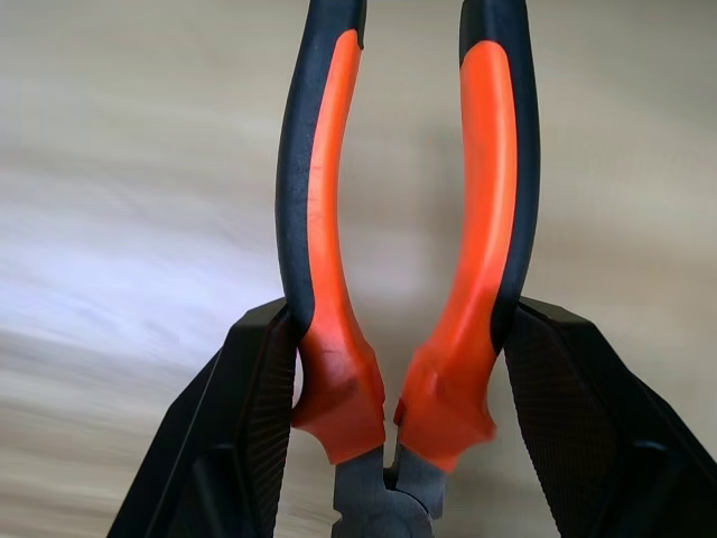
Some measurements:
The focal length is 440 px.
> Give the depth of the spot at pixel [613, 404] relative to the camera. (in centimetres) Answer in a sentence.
The distance between the lens and the spot at pixel [613, 404] is 6.2 cm.
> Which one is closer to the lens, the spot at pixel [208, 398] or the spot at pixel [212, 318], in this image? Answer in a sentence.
Between the spot at pixel [208, 398] and the spot at pixel [212, 318], the one that comes first in depth is the spot at pixel [208, 398].
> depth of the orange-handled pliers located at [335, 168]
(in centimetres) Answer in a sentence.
The orange-handled pliers located at [335, 168] appears at a camera distance of 7.9 cm.
